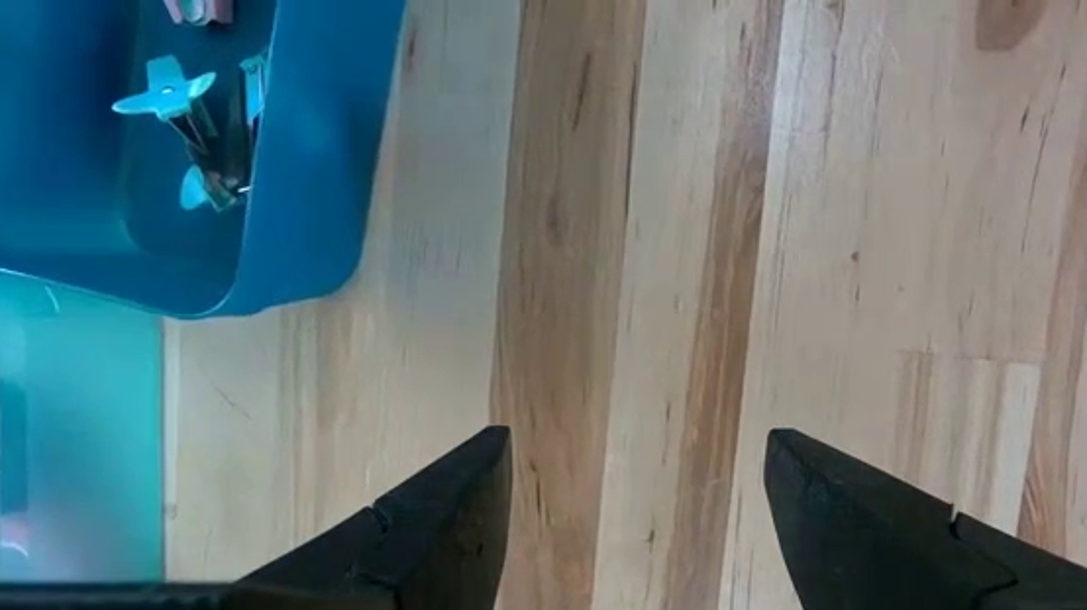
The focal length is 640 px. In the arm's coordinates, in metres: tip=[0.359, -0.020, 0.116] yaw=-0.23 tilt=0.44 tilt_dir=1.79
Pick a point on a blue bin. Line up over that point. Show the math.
Blue bin: pixel (71, 218)
Where the gripper would land: (678, 429)
Gap right in the image ≈ -0.229 m
Gap up in the image ≈ 0.079 m
Image right, in the arm's axes = (cos(yaw), sin(yaw)) = (cos(-0.23), sin(-0.23)) = (0.974, -0.228)
Image up, in the arm's axes = (-sin(yaw), cos(yaw)) = (0.228, 0.974)
Move = gap right * image right + gap up * image up = -0.229 * (0.974, -0.228) + 0.079 * (0.228, 0.974) = (-0.205, 0.129) m
Target = tip + move = (0.359, -0.020) + (-0.205, 0.129) = (0.154, 0.109) m
Distance to move = sqrt((-0.205)^2 + 0.129^2) = 0.242 m
Already lined up (within 0.02 m)? 0.242 >= 0.02, so no
